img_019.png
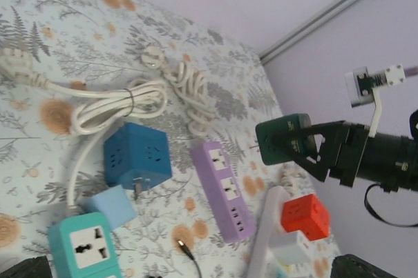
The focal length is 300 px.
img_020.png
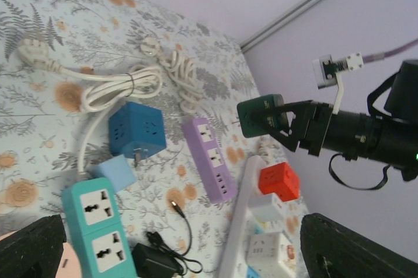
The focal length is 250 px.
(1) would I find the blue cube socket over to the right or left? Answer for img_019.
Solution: Left.
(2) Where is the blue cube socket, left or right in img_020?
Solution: Left.
